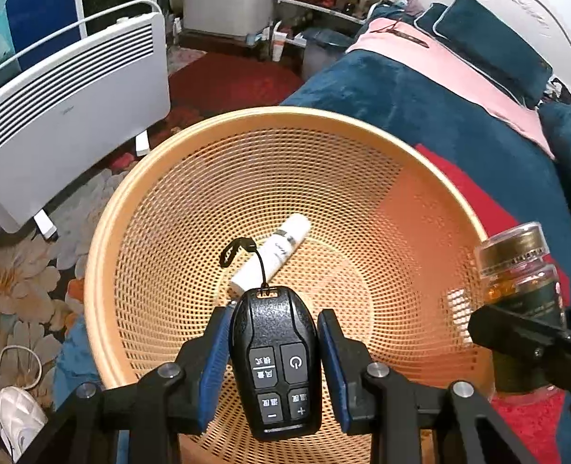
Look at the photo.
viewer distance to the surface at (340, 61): 613 mm
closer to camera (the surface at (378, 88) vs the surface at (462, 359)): the surface at (462, 359)
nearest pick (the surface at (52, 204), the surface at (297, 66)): the surface at (52, 204)
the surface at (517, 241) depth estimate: 98 mm
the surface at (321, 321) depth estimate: 105 mm
